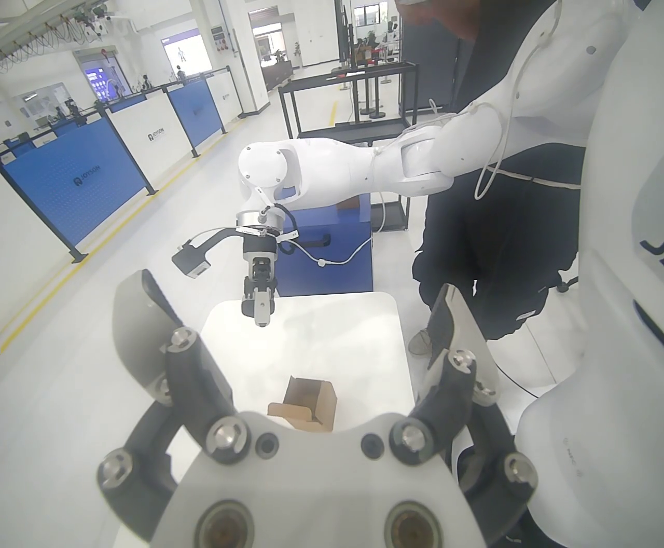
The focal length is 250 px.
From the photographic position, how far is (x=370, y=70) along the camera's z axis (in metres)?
1.483

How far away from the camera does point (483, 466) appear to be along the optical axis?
0.067 metres

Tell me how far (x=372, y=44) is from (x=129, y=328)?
21.209 feet

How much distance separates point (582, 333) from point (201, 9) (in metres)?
7.485

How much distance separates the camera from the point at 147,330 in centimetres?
8.1

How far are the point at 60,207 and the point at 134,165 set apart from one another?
1136 mm

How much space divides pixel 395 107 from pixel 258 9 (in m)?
4.203

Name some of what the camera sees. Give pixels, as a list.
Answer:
- carton [305, 402]

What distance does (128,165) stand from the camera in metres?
3.129

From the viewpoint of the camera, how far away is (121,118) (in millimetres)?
3050

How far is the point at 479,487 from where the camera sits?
0.205 feet

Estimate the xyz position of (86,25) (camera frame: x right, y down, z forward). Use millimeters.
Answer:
(-4476, -4691, 3975)

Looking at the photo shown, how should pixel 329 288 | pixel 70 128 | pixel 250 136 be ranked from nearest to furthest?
1. pixel 329 288
2. pixel 70 128
3. pixel 250 136

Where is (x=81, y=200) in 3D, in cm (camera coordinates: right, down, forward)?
(-266.9, -80.8, 258.8)

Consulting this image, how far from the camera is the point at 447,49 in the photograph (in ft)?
11.116

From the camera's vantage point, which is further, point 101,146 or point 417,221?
point 101,146

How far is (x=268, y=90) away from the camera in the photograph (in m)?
6.239

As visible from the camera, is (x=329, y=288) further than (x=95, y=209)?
No
